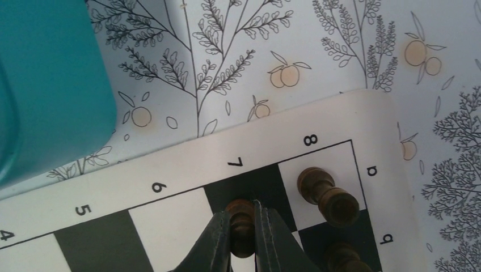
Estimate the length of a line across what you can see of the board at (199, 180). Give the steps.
Actual size ≈ 16.4 cm
Edge pixels: (63, 181), (406, 180)
Apparent size = √((406 − 63)² + (181 − 180)²) = 343 px
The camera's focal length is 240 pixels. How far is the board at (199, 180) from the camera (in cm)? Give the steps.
Distance from the camera = focal length × actual size / apparent size = 240 × 16.4 / 343 = 11.5 cm
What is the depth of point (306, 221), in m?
0.12
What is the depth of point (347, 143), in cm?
11.6
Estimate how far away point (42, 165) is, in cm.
7.2
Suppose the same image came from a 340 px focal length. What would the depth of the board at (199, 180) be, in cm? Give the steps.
Distance from the camera = focal length × actual size / apparent size = 340 × 16.4 / 343 = 16.3 cm
